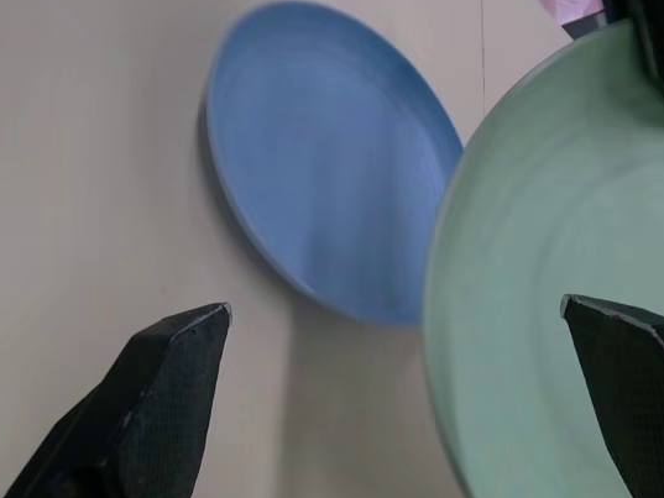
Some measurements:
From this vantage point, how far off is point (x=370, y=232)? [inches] 11.0 in
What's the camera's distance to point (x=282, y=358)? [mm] 217 mm
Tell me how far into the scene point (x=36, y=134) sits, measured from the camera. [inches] 7.4 in
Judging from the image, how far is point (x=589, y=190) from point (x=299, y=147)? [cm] 15.1 cm
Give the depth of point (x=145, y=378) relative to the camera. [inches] 2.7 in
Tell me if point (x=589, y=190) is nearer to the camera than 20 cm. yes
